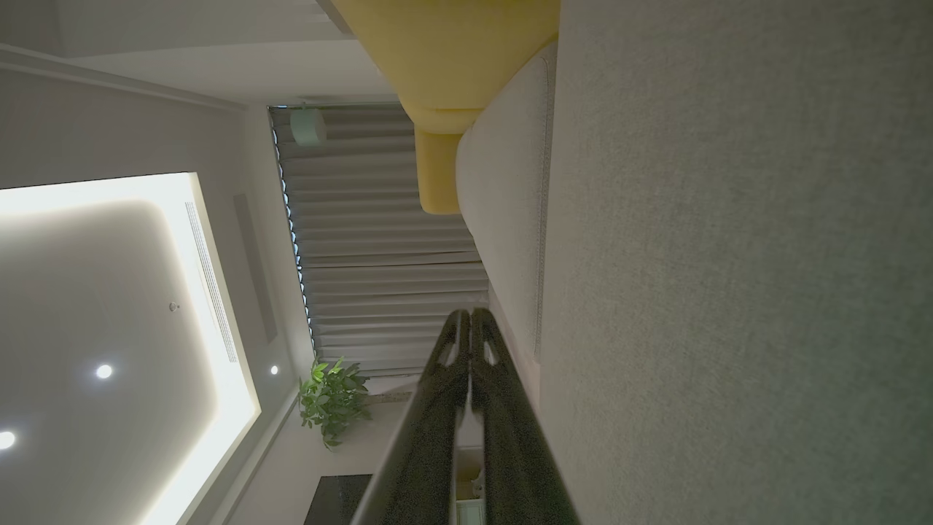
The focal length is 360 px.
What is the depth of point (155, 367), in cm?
238.7
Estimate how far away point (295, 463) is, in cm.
313.2
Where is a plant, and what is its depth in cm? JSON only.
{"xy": [332, 394], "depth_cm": 335.8}
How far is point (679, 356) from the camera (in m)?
0.170
